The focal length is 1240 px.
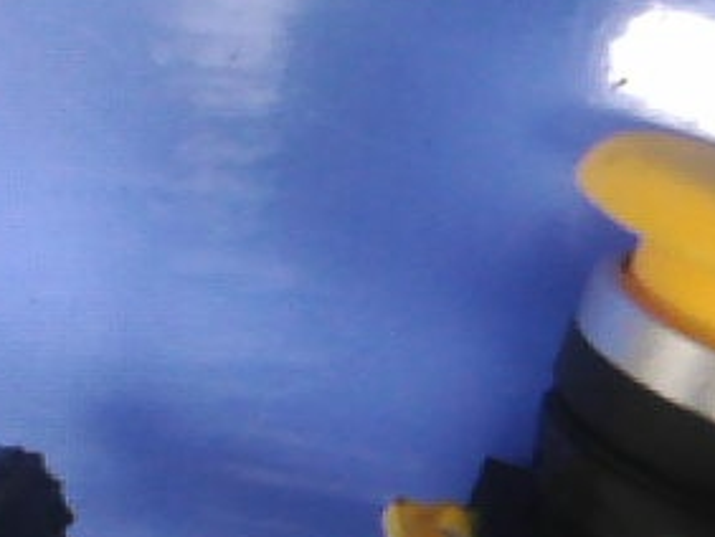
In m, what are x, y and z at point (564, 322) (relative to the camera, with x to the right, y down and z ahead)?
(0.022, 0.006, 0.132)

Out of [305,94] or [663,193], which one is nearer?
[663,193]

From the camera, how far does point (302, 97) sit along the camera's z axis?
130 mm

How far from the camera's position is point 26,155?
13.5 cm

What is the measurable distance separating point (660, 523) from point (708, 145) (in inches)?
1.58

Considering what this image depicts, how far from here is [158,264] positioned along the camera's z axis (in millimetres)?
136

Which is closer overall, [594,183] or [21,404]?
[594,183]

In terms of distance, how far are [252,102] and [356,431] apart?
0.123ft

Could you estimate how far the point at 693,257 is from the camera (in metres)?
0.10

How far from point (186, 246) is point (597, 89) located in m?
0.05

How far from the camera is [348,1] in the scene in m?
0.13

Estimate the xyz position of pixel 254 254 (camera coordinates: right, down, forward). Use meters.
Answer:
(-0.011, -0.002, 0.134)

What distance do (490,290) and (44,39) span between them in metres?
0.05

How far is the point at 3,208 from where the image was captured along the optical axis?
0.14 meters

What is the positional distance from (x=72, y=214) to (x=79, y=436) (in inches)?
0.98

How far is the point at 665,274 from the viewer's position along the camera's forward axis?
10.7 centimetres

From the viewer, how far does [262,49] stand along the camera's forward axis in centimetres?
12.9

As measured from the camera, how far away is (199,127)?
0.13 m

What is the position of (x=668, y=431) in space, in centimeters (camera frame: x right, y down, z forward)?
(2.7, 1.4, 10.5)

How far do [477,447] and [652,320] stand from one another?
37 mm

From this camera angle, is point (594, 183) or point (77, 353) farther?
point (77, 353)
